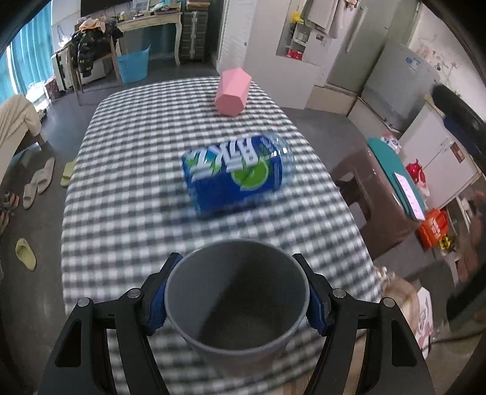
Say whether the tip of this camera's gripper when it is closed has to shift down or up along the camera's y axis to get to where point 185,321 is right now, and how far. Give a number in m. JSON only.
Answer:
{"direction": "down", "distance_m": 0.027}

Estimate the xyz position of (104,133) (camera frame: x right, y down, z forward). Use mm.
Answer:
(-231, -131, 248)

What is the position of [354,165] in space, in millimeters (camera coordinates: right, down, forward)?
(364, -129, 483)

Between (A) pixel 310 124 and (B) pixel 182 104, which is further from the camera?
(A) pixel 310 124

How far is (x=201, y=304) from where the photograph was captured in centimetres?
10.7

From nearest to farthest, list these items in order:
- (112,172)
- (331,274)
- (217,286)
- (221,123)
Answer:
(217,286) → (331,274) → (112,172) → (221,123)

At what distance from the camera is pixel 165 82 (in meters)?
0.343

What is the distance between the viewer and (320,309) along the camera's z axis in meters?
0.066

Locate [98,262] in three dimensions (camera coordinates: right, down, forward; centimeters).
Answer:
(-15.0, 5.9, 15.6)

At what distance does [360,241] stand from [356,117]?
1.813 metres

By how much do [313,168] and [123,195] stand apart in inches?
10.54

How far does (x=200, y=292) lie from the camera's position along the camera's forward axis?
10.5 centimetres

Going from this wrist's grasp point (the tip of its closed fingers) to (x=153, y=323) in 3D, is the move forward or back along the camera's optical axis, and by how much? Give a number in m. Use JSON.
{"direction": "back", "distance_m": 0.067}

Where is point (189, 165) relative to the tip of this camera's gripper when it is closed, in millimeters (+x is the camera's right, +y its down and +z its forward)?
(-39, -71, 23)

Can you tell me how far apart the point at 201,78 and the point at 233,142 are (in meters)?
0.334

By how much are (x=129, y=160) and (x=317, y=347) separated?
331mm

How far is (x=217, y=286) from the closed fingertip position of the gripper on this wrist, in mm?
26

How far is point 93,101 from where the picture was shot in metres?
1.124

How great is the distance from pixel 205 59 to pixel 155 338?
2.452m

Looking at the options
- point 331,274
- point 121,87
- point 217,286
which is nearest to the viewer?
point 217,286

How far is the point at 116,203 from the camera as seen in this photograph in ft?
0.634

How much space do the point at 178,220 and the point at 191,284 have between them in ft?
0.361

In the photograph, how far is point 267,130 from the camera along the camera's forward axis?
293 millimetres

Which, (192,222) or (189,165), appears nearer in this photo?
(189,165)

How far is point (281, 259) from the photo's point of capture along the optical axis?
96mm

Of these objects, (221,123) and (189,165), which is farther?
(221,123)

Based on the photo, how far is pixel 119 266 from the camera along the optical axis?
0.160 m
